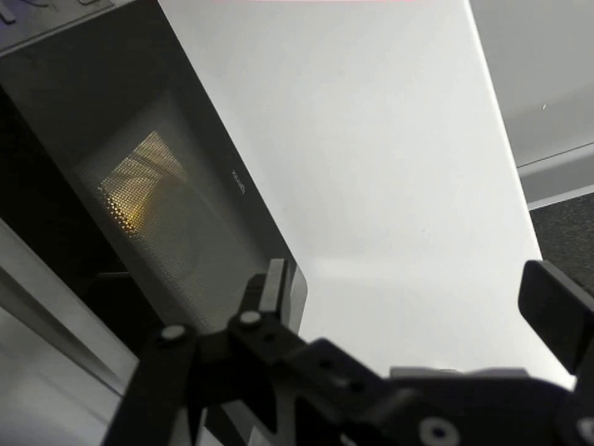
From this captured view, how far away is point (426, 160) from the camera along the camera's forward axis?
425 mm

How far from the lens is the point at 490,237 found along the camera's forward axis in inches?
18.46

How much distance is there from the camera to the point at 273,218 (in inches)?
21.08

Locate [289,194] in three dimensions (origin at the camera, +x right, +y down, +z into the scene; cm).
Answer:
(-0.8, -3.2, 48.4)

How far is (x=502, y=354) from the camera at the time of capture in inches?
23.32

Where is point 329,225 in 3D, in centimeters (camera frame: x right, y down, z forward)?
(3.9, 0.3, 50.1)

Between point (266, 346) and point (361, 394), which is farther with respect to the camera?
point (266, 346)

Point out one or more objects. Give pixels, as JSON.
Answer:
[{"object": "microwave door", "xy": [202, 235]}]

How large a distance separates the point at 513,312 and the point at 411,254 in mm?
165

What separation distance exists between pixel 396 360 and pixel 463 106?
0.411 meters

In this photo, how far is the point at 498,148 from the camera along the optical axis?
15.84 inches

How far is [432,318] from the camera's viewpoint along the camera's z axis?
0.570 meters

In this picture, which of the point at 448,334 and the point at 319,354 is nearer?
the point at 319,354

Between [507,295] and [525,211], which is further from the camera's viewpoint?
[507,295]

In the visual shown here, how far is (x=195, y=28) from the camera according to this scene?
38.6 centimetres

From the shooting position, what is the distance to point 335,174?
45.6cm

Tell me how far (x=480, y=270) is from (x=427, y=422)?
47.6 cm

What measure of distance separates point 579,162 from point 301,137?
42.3 centimetres
